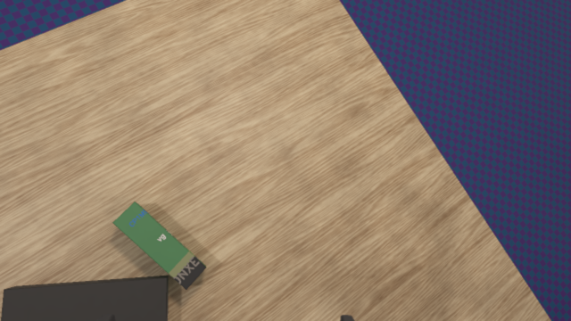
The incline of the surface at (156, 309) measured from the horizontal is 0 degrees.
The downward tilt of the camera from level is 72 degrees.
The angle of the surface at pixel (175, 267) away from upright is 90 degrees.
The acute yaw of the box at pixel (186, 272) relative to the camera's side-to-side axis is 42 degrees.
